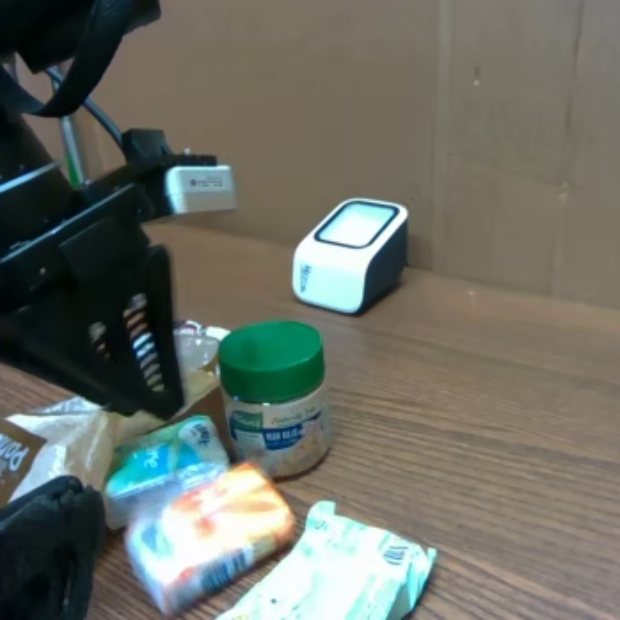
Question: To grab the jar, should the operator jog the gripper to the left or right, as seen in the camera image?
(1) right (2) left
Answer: (2)

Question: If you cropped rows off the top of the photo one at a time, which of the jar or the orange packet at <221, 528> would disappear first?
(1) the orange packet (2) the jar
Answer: (2)

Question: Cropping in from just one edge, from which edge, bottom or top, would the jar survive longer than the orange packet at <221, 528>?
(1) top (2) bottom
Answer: (2)

